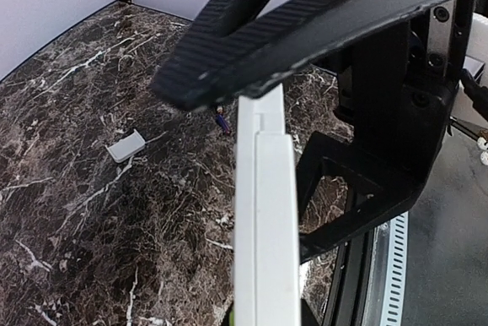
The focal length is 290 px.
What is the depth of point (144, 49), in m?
0.557
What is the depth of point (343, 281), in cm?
37.0
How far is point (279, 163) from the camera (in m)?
0.074
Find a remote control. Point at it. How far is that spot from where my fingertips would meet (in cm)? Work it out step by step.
Where the fingertips would meet: at (269, 311), depth ≈ 9.2 cm
Remote control: at (266, 233), depth ≈ 6.6 cm
Forward = object depth - fingertip depth = 6.6 - 9.2 = -2.6 cm
Right of the fingertips ≈ -0.2 cm
Down from the fingertips ≈ -3.7 cm
Straight-line distance = sqrt(forward^2 + right^2 + down^2) = sqrt((-2.6)^2 + (-0.2)^2 + (-3.7)^2) = 4.5 cm
